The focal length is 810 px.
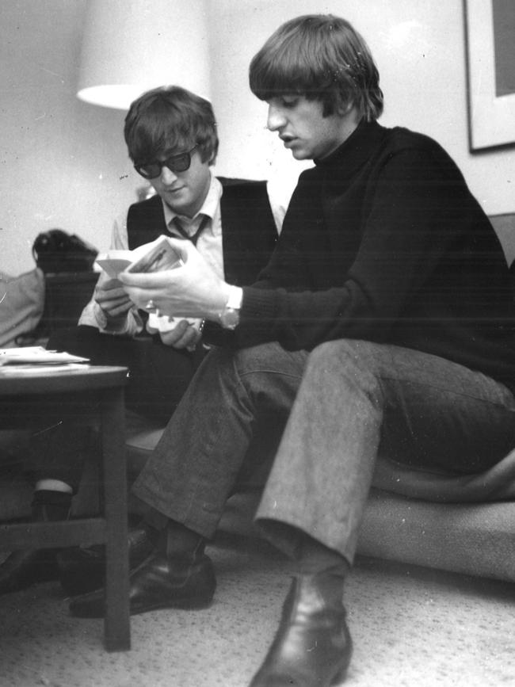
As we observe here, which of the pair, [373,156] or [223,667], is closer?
[223,667]

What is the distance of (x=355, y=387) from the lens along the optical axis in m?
1.02

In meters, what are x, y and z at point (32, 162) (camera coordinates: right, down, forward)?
(-0.78, -0.63, 2.81)

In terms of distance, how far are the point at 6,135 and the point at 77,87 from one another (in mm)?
291

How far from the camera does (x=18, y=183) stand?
9.15 feet

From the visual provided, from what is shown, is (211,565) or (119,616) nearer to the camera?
(119,616)

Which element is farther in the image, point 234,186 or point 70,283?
point 70,283

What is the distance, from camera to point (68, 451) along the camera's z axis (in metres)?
1.46

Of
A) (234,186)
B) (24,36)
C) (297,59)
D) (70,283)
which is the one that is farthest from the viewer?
(24,36)

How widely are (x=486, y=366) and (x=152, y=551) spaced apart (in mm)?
623

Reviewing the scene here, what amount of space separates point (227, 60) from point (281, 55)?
1574mm

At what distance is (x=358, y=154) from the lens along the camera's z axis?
129cm

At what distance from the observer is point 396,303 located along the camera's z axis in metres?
1.11

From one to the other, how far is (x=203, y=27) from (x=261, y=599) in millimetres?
1891

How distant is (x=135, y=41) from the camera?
2.45 metres

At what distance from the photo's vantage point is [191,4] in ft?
8.32

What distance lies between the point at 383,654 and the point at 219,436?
0.38 meters

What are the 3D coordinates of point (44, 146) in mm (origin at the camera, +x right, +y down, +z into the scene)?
(-748, -691, 2832)

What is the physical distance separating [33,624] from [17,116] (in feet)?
6.57

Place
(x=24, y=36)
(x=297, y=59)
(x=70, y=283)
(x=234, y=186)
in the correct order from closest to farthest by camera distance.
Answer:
(x=297, y=59), (x=234, y=186), (x=70, y=283), (x=24, y=36)

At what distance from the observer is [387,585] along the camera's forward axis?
144 centimetres

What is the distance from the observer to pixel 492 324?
48.1 inches

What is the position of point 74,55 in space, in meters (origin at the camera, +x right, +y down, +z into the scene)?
(-0.65, -1.03, 2.88)
